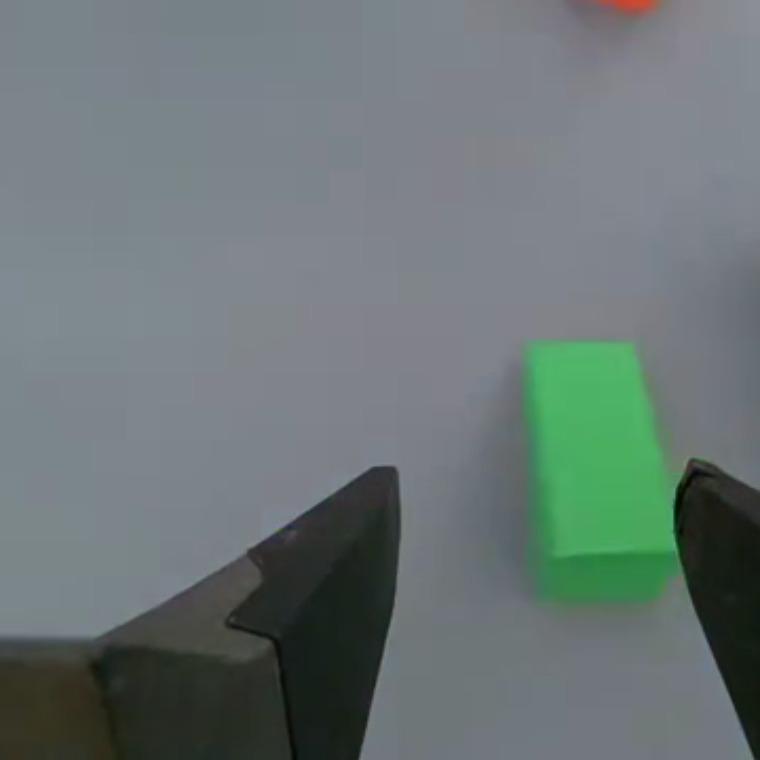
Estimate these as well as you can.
Q: Guess the length of the green block near (602, 537). [centimetres]
A: 6 cm
Q: How far should the jaws open to grab the green block near (602, 537)? [centimetres]
A: 3 cm
Q: What distance separates the green block near (602, 537) from the camera? [centimetres]
A: 15 cm
